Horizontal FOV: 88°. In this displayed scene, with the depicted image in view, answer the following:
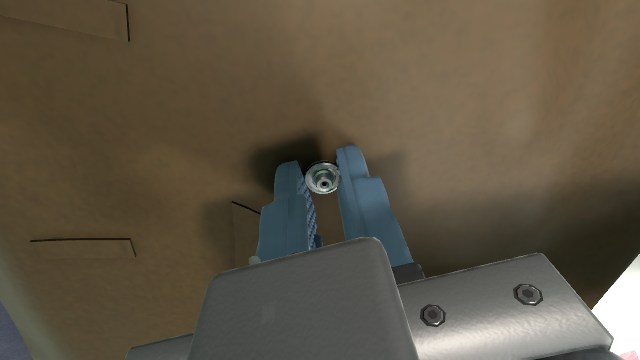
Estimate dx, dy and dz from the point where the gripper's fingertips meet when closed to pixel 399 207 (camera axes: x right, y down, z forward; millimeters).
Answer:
(39, 15, 13)

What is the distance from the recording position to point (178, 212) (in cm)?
16.6

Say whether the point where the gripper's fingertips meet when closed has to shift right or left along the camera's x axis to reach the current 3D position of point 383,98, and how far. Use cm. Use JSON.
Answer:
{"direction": "right", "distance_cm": 2.5}

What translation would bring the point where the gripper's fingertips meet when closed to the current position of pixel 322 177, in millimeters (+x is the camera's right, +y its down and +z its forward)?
(-1, 0, -9)

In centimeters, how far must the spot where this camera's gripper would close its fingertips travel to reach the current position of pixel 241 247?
6.1

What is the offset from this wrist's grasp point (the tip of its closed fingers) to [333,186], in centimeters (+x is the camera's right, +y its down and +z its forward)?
(0.4, 0.4, 0.1)

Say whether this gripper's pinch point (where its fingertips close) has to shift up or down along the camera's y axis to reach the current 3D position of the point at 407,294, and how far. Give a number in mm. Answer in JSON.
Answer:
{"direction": "down", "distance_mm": 24}

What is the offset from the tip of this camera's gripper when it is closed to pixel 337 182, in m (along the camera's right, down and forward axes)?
(0.006, 0.002, 0.000)

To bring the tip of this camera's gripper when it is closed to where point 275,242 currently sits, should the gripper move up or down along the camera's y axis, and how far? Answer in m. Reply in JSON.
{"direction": "down", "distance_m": 0.021}

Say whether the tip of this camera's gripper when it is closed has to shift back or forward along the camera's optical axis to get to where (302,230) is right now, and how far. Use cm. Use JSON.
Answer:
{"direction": "back", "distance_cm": 4.7}

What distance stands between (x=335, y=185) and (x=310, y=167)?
0.63 inches

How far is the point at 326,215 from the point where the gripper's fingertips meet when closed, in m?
0.02

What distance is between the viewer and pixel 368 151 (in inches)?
6.02

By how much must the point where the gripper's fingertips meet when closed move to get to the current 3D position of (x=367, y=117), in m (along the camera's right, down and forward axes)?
(0.018, -0.026, -0.014)

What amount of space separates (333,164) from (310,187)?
1.6 centimetres

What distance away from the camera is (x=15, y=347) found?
0.883 feet

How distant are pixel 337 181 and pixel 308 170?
0.050 ft

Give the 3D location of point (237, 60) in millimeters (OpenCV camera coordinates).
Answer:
(-32, -46, 128)

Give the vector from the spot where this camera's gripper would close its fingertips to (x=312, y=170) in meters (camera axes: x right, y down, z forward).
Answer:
(-0.005, -0.004, -0.005)

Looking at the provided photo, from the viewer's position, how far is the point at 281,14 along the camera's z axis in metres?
0.12
